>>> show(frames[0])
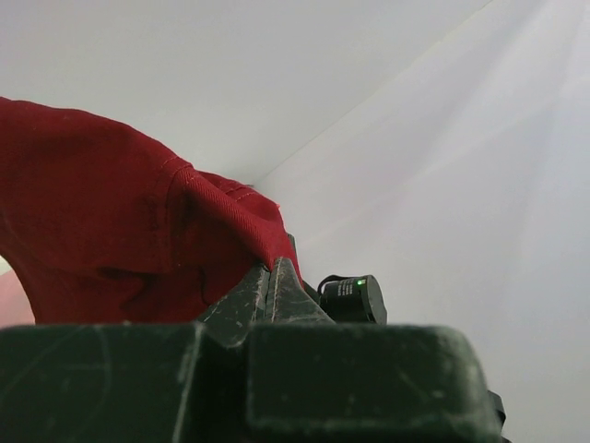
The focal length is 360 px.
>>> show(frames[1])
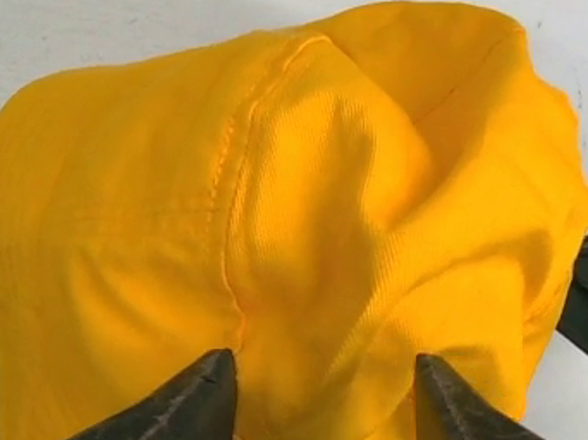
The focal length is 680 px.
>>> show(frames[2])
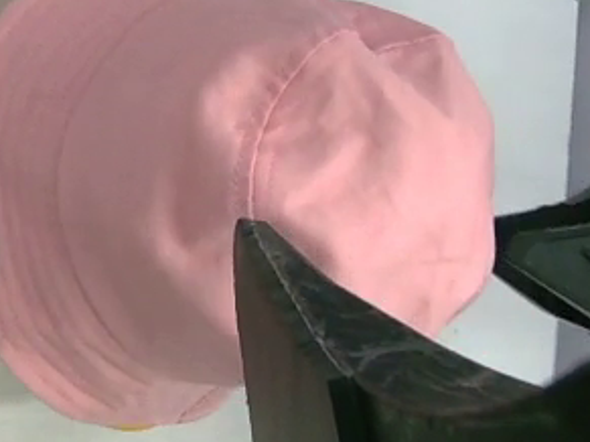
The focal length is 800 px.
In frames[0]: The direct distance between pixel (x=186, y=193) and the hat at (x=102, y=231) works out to 0.046 metres.
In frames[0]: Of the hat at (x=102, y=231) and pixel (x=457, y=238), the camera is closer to the hat at (x=102, y=231).
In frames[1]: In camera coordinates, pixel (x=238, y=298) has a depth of 0.174 metres.
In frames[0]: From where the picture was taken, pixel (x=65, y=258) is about 0.170 metres away.
